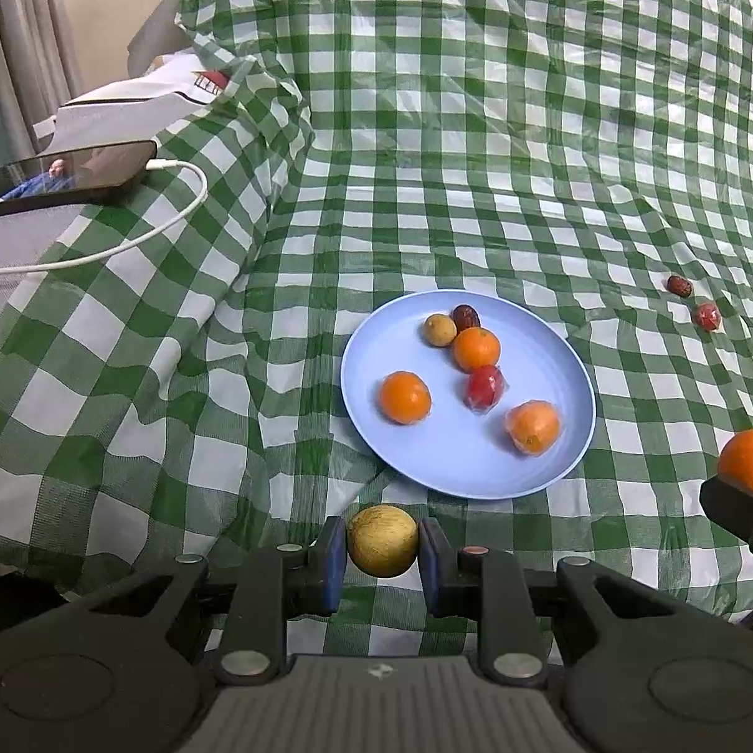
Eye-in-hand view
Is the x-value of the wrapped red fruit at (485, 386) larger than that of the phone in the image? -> Yes
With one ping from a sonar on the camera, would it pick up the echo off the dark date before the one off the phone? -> No
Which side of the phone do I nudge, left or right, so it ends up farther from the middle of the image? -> Right
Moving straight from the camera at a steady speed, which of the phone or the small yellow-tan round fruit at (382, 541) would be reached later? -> The phone
